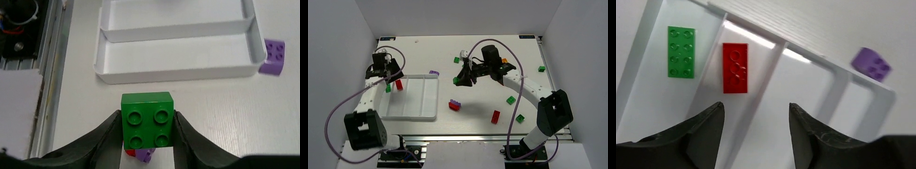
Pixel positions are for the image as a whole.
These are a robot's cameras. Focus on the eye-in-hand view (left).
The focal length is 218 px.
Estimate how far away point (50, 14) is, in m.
0.460
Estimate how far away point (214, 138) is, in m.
0.329
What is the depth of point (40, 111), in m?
0.392
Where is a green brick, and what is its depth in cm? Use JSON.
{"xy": [147, 120], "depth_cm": 13.0}
